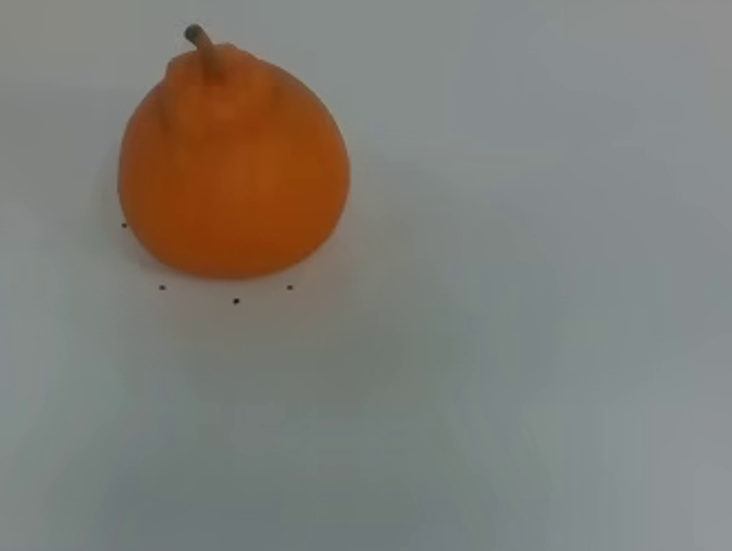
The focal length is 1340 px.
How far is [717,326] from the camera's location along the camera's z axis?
452 mm

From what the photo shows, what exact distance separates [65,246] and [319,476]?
0.129 metres

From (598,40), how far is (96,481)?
28.5cm

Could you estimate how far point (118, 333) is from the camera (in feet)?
1.426

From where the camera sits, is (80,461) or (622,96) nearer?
(80,461)

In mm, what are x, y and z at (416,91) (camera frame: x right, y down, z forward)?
(19, -71, 531)

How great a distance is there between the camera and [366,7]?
568 mm

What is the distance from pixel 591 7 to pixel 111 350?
0.264 m

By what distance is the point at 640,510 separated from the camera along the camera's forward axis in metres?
0.399

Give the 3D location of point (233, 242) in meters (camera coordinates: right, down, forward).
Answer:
(-0.043, -0.011, 0.431)

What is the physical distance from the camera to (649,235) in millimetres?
481

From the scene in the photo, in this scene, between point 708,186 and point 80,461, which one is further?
point 708,186

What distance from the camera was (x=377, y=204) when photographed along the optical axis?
485mm

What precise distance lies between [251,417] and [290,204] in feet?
0.229

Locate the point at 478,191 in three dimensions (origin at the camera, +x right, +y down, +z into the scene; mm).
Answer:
(40, -30, 493)

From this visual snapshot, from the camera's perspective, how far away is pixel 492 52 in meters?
0.551

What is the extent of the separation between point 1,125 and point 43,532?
184 millimetres

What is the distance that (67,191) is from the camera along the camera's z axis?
480mm

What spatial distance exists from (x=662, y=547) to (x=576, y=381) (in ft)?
0.209

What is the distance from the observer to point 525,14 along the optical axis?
0.570 metres
